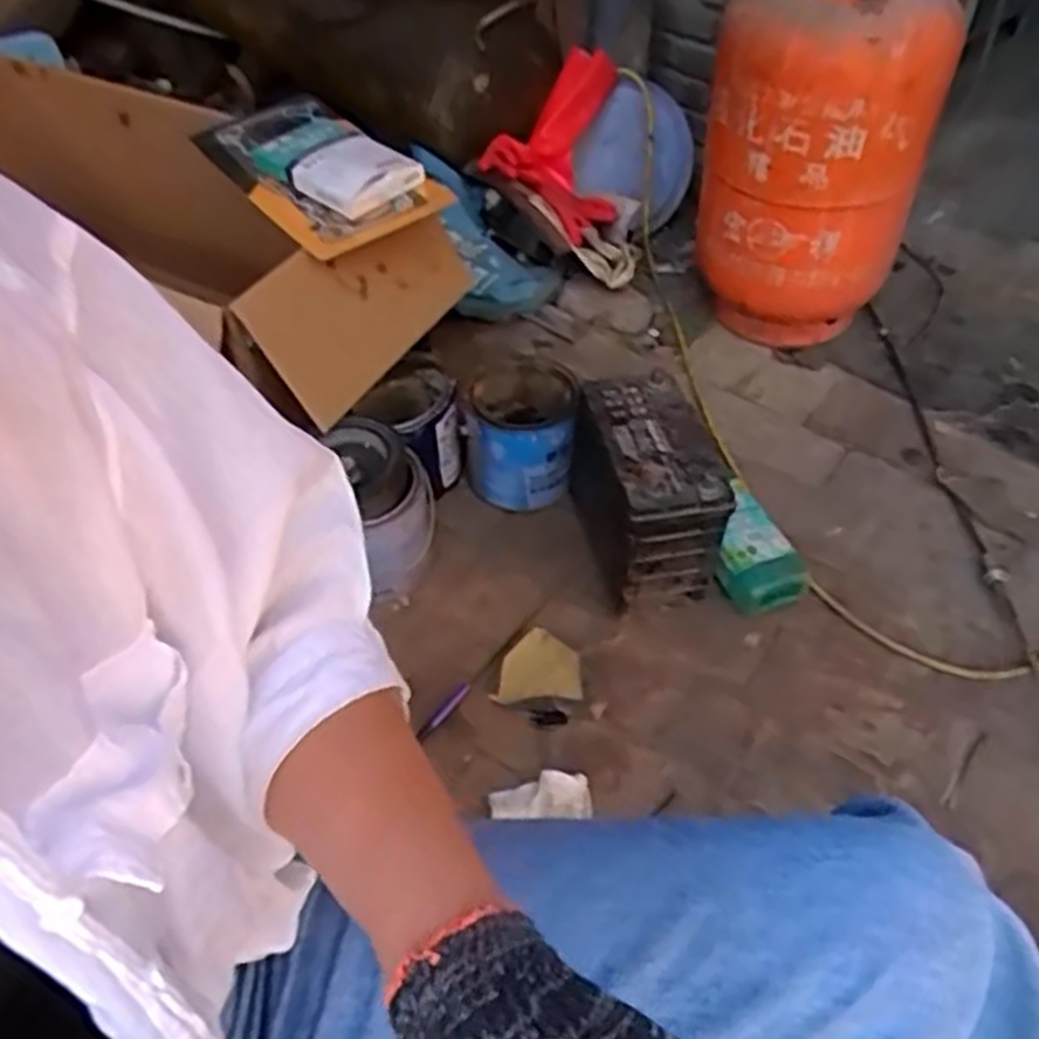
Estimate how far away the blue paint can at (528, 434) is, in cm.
125.5
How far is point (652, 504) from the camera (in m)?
1.073
